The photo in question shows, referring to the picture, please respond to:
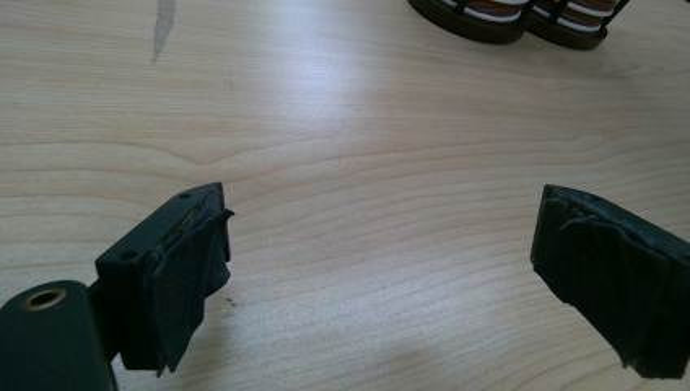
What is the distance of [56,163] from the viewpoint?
0.411 ft

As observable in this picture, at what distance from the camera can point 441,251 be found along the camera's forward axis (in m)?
0.141

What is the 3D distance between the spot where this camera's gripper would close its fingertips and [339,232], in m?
0.026

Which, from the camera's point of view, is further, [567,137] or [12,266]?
[567,137]

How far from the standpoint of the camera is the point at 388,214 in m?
0.147

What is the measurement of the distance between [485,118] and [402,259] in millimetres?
119

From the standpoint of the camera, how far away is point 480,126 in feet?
0.665

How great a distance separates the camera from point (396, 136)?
7.07 inches

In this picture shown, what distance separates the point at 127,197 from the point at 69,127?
0.140ft

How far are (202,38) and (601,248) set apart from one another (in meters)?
0.202

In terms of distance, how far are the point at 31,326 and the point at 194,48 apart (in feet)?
0.552

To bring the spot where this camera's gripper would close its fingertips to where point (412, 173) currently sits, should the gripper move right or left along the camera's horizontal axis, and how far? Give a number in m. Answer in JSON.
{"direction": "right", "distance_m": 0.022}

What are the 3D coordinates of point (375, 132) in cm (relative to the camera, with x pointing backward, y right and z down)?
(-17.7, 1.5, -3.1)

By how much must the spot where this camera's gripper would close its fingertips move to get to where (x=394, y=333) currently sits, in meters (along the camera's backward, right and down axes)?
(-0.002, 0.007, 0.038)

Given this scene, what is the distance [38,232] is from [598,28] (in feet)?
1.341

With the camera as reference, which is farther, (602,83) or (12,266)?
(602,83)

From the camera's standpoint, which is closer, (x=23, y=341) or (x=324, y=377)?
(x=23, y=341)

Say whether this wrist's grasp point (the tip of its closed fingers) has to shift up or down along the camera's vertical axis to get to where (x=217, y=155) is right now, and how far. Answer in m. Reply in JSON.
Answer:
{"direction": "up", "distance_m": 0.024}

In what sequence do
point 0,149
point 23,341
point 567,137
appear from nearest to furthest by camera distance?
point 23,341 → point 0,149 → point 567,137

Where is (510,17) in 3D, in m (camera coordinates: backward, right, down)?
(-0.270, 0.127, -0.138)

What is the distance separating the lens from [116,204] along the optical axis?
121 mm

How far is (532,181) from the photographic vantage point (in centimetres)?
18.3

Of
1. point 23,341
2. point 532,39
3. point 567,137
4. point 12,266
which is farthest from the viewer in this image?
point 532,39

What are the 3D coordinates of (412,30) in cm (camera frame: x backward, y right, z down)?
(-26.0, 5.0, -12.2)

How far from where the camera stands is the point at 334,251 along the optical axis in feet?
0.427

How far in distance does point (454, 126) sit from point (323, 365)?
0.145 m

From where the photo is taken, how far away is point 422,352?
0.114m
